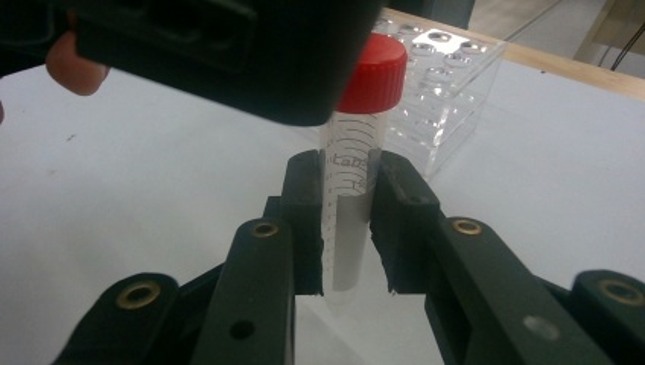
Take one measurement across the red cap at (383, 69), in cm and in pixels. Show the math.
Real span ≈ 1.7 cm
Edges: (364, 112), (396, 42)
Apparent span = √((396 − 364)² + (112 − 42)²) = 77 px
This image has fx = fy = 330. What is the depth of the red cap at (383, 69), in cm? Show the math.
Depth = focal length × real span ÷ apparent span = 330 × 1.7 ÷ 77 = 7.3 cm
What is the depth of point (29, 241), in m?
0.20
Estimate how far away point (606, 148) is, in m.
0.25
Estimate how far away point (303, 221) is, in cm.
7.7
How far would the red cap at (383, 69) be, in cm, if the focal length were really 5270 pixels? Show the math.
Depth = focal length × real span ÷ apparent span = 5270 × 1.7 ÷ 77 = 116.4 cm
